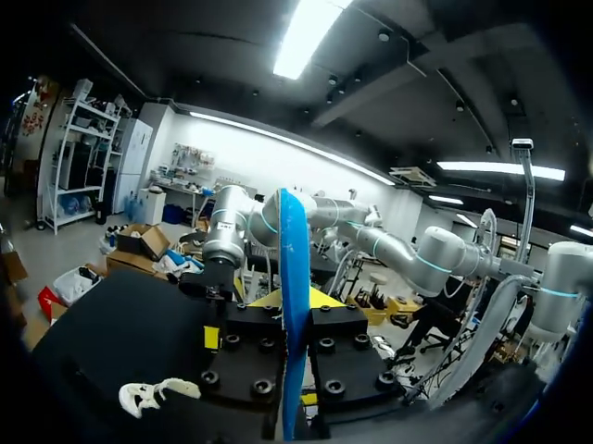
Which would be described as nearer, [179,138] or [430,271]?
[430,271]

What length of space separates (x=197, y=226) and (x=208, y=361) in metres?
3.727

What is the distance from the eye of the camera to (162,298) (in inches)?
20.63

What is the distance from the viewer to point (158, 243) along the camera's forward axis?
1249 millimetres

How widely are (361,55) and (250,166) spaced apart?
3546 millimetres

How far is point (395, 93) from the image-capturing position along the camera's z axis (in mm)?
2467

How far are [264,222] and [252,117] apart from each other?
4400mm

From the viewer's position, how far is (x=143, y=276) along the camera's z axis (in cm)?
58.1

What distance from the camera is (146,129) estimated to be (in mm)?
2924

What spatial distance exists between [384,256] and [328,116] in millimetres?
3763

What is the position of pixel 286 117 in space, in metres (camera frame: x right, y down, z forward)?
(-0.281, -2.406, 4.266)

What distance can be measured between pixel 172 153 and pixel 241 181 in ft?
6.537

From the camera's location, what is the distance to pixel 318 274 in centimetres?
143.2

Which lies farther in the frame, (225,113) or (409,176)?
(409,176)

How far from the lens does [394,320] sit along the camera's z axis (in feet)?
5.770

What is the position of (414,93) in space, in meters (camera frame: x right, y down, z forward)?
(1.823, -1.939, 2.220)

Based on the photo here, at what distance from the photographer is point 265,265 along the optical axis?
1298 millimetres

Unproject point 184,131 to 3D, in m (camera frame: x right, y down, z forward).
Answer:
(-2.868, -2.160, 4.010)

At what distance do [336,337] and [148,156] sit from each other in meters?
4.852

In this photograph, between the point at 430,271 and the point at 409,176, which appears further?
the point at 409,176

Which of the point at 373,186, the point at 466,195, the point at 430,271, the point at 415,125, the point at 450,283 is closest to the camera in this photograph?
the point at 430,271

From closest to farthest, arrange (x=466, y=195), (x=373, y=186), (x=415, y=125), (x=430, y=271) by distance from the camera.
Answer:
(x=430, y=271) → (x=415, y=125) → (x=466, y=195) → (x=373, y=186)

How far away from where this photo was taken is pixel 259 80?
3.212 metres
